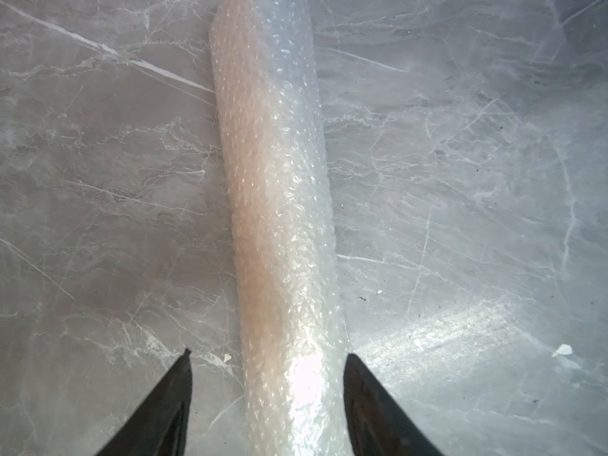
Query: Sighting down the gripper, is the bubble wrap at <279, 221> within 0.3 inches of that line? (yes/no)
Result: no
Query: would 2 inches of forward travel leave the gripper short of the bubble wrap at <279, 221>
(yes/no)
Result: yes
